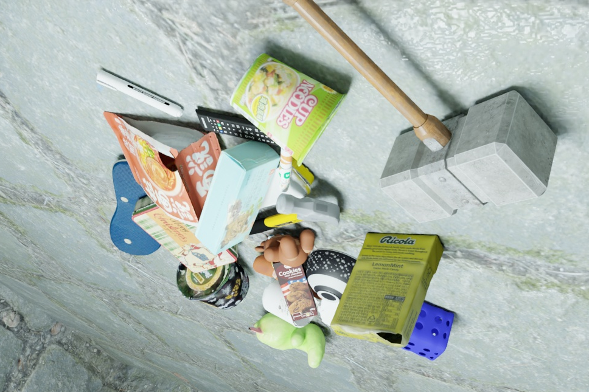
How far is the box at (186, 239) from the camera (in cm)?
107.7
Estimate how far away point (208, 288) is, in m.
1.144
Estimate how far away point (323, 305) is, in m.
1.131
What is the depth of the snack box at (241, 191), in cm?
81.4
